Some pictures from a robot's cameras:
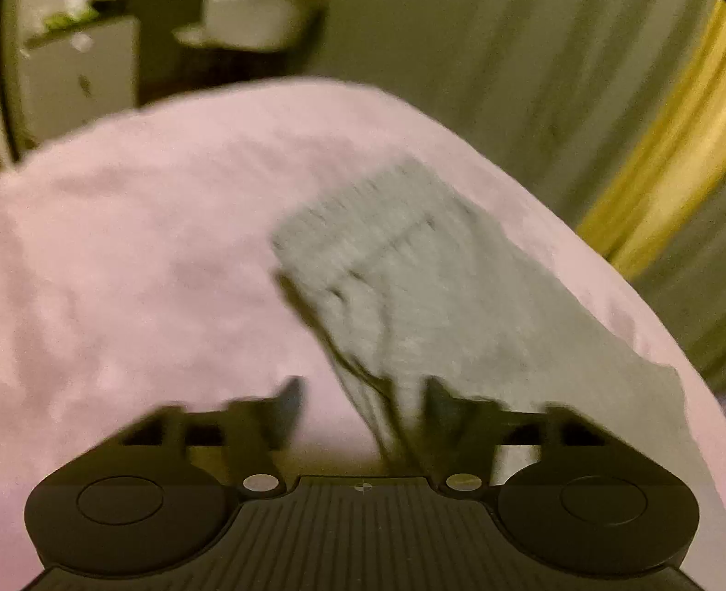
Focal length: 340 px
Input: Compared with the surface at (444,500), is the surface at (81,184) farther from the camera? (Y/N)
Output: Y.
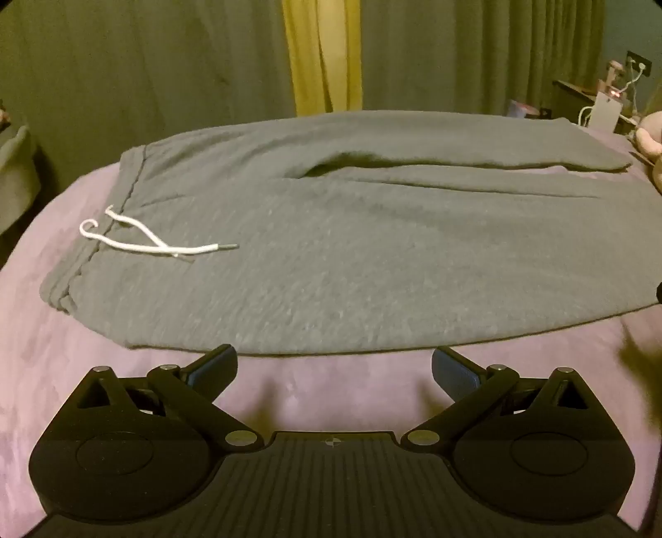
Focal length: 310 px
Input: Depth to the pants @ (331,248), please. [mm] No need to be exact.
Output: 278 mm.
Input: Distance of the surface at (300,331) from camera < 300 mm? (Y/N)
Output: Y.
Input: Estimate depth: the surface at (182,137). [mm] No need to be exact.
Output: 441 mm.
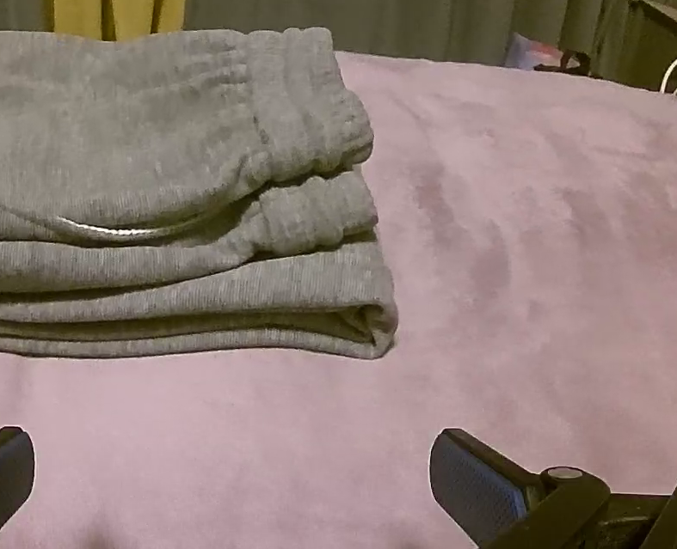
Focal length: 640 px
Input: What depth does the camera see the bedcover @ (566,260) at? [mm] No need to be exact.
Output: 380 mm.
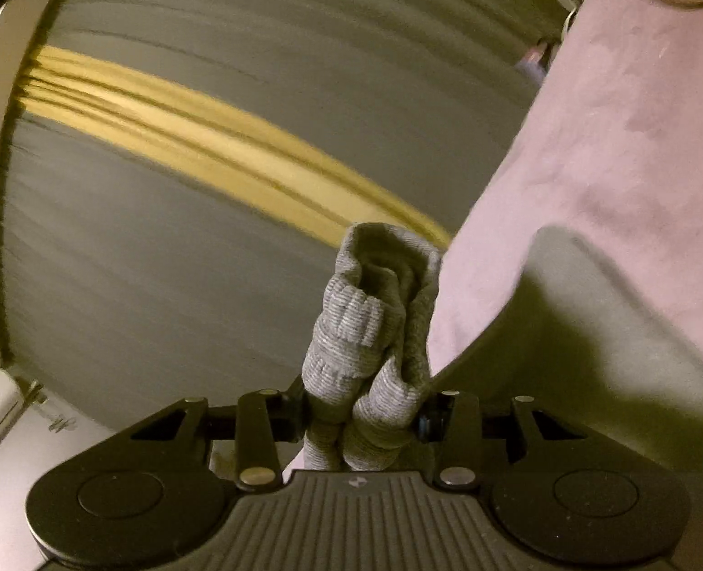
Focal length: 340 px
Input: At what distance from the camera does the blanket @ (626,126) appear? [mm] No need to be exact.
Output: 230 mm.
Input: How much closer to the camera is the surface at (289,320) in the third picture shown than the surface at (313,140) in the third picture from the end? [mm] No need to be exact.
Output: 102 mm.
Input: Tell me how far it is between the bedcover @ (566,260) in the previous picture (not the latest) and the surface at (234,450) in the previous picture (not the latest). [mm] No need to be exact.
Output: 240 mm.
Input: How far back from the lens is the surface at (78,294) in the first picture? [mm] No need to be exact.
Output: 149 mm.
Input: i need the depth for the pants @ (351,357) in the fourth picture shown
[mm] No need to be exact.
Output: 94 mm.
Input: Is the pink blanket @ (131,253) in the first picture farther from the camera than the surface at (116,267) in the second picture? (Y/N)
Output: N.
